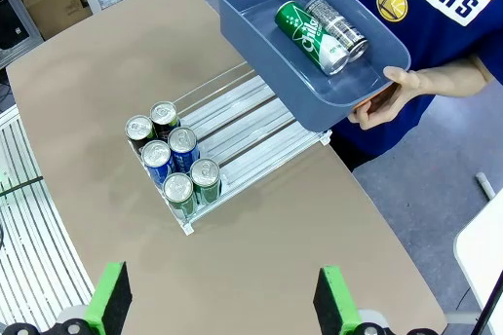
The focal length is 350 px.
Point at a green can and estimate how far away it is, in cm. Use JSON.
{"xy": [205, 170], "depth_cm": 59.7}
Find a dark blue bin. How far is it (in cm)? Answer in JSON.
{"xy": [318, 98], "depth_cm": 42.5}
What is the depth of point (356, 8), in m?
0.481
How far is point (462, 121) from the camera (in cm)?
179.7
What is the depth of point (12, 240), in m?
0.833
